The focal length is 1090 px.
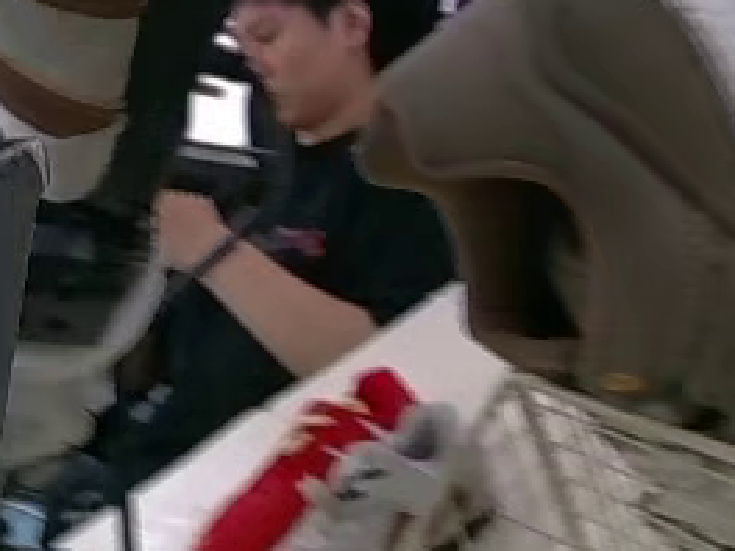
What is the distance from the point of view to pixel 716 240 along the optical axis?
0.868ft

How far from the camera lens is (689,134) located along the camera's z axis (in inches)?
10.32

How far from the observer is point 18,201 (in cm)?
9.9

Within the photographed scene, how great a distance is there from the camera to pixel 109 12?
0.435 feet

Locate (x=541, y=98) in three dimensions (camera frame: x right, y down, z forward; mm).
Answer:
(41, -42, 258)

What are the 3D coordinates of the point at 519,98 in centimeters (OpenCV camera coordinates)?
(3.6, -4.3, 25.8)

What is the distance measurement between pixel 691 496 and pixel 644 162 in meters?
0.102

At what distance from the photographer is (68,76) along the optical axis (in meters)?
0.144

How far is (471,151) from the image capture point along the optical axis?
26.2 centimetres

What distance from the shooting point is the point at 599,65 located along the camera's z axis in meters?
0.261

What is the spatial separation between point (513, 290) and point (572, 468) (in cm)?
9.2

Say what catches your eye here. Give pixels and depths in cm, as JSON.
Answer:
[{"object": "white shoe", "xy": [368, 546], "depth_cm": 55.1}]

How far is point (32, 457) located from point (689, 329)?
0.191 m

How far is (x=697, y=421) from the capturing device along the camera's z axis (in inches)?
11.28

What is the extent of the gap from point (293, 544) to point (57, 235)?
366mm
